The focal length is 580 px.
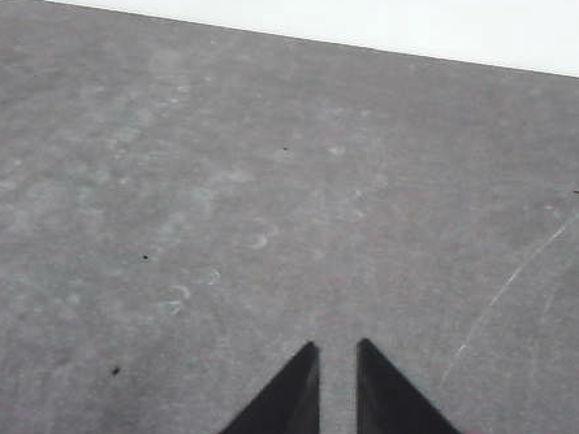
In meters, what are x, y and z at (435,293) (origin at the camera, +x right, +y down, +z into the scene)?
(0.082, 0.043, 0.323)

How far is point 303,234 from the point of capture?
362mm

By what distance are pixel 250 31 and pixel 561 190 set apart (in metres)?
0.421

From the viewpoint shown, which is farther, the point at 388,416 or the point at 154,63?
the point at 154,63

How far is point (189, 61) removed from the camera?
0.601 metres

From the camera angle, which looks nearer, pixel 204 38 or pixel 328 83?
pixel 328 83

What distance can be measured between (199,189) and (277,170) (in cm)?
6.1

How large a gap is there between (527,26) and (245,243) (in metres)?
0.470

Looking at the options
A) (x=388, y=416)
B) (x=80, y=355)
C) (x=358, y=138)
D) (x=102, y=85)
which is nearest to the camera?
(x=388, y=416)

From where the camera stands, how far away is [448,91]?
594mm

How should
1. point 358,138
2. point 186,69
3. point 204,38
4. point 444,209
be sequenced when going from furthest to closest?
point 204,38 > point 186,69 > point 358,138 > point 444,209

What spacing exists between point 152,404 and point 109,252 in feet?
0.362

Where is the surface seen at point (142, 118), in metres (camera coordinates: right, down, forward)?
(-0.117, -0.079, 0.482)

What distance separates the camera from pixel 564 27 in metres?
0.633

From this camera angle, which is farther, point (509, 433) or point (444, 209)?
point (444, 209)

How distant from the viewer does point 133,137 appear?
1.489 ft

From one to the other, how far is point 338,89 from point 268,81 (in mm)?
69

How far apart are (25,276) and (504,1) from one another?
55.6 centimetres

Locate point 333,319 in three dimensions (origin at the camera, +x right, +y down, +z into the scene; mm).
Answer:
(23, 53, 301)

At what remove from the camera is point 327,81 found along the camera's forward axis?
591mm

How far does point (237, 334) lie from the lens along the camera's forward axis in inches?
11.33

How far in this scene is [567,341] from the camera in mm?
296

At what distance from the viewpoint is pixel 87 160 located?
0.420 meters
